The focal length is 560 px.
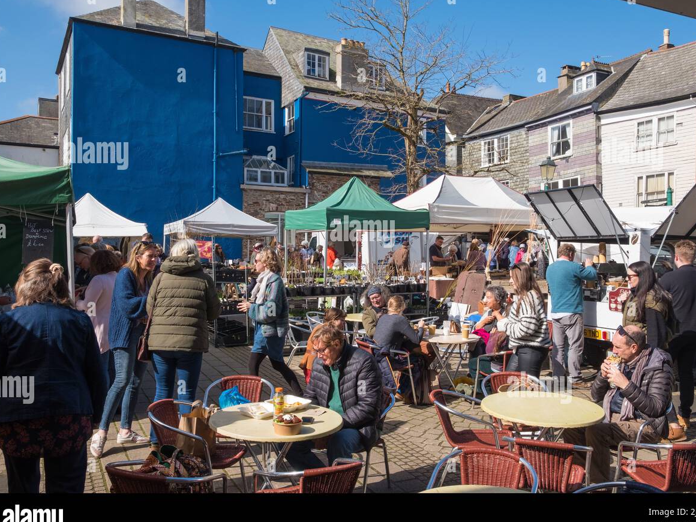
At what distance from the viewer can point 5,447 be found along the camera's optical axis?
3061 millimetres

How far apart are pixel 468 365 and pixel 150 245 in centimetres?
476

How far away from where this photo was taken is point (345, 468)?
2650mm

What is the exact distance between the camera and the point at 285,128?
2591 cm

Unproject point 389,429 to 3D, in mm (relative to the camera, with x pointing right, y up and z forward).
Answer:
(424, -1730, 5745)

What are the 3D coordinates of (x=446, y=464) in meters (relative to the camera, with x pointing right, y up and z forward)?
(0.58, -1.20, 3.28)

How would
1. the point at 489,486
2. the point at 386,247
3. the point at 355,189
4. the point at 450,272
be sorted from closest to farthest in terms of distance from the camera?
the point at 489,486 < the point at 355,189 < the point at 450,272 < the point at 386,247

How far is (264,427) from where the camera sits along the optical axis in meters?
3.61

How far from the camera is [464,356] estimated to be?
30.2 feet

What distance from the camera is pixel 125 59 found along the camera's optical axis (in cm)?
1988

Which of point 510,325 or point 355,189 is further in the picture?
point 355,189

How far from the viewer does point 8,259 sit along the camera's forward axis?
7.42m

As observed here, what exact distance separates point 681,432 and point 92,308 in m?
5.61

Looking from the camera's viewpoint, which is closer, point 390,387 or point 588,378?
point 390,387

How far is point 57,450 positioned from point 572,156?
2501cm

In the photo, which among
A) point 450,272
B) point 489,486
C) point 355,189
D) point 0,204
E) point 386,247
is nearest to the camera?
point 489,486

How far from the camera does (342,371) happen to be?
4184mm

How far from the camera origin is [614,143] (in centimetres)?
2294

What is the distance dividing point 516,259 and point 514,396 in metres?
12.6

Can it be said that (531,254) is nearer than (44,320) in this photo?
No

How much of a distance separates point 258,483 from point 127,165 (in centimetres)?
1792

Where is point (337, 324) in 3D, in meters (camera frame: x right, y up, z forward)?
(-0.09, -0.57, 5.02)

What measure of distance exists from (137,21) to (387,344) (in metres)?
19.5
